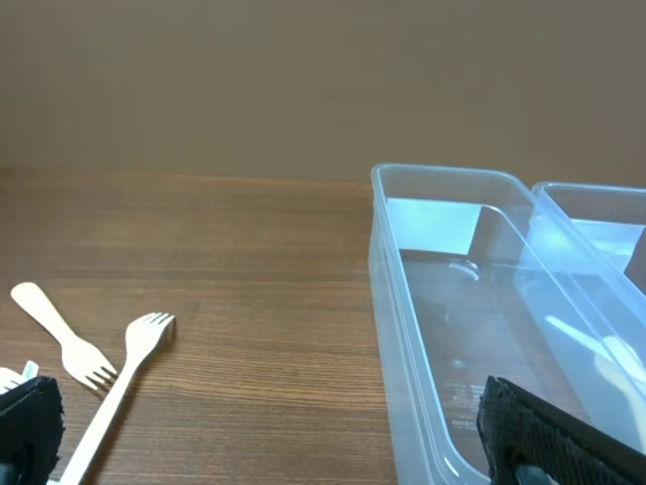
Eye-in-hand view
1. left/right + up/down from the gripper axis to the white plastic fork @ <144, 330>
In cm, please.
10cm left, 13cm down
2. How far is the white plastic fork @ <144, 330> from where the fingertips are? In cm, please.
Roughly 26cm
